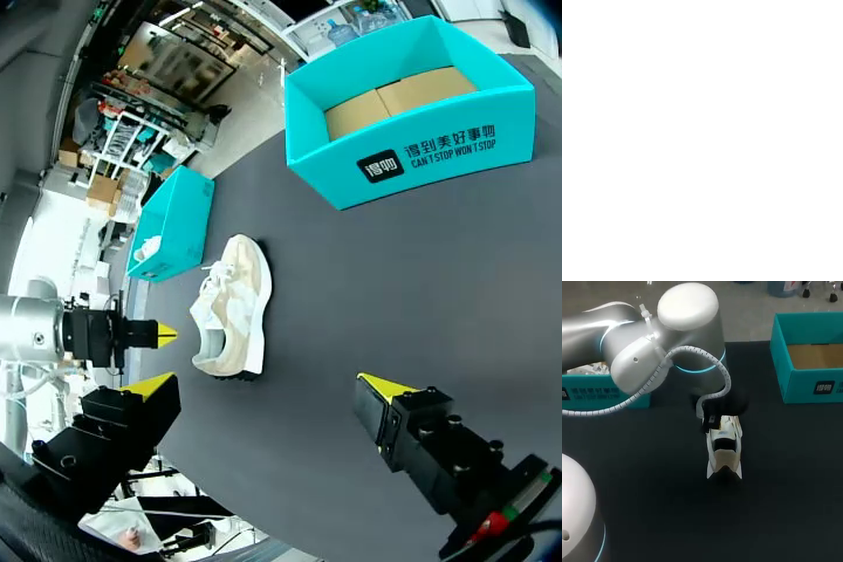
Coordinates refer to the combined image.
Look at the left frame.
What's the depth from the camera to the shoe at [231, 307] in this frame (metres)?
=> The depth is 0.416 metres.
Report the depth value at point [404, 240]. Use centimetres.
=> Roughly 32.1 centimetres.
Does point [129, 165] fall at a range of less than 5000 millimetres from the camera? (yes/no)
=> yes
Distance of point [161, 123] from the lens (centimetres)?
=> It's about 255.3 centimetres away.
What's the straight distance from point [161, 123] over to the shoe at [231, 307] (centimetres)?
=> 342.8 centimetres
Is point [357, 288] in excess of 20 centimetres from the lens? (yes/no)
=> yes
